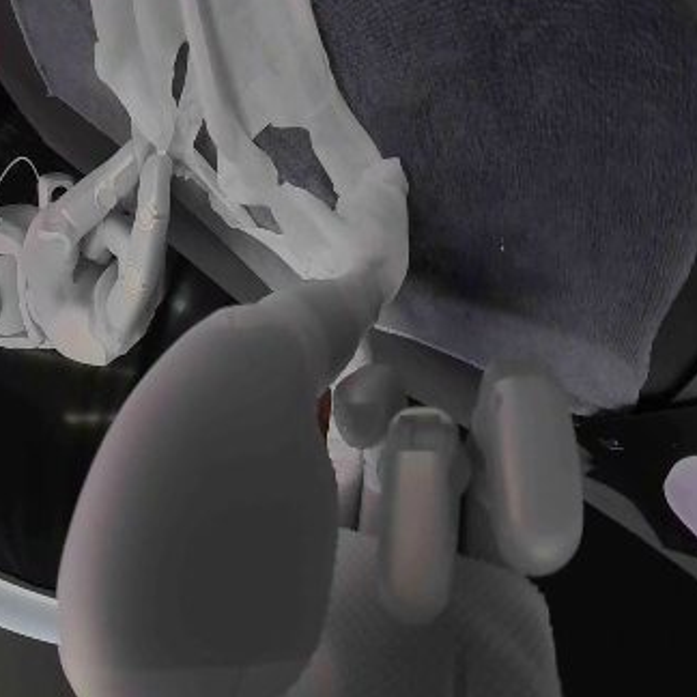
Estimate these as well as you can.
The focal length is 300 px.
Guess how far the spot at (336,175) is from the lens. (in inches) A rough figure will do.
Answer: approximately 4 inches
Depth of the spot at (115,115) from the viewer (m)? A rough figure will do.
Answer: approximately 0.14 metres
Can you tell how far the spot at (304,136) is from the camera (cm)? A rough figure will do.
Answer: approximately 10 centimetres
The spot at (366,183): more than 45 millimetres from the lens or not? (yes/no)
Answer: yes
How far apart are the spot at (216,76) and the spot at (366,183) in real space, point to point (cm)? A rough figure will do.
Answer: approximately 6 centimetres
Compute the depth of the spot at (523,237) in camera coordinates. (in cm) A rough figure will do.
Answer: approximately 8 centimetres
